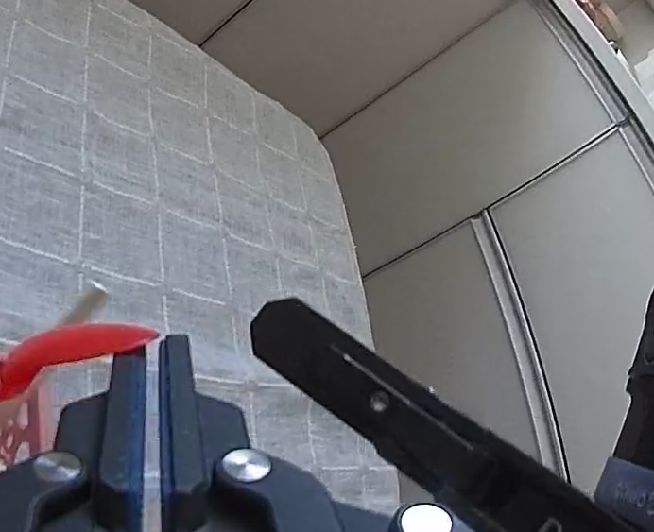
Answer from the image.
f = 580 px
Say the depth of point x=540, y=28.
Around 107.6 cm
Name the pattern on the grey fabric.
A grid of pale lines
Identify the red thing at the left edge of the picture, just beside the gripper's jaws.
It is a smooth, glossy red object with a pointed tip.
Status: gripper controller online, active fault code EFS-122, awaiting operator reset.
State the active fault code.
EFS-122
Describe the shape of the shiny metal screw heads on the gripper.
Round
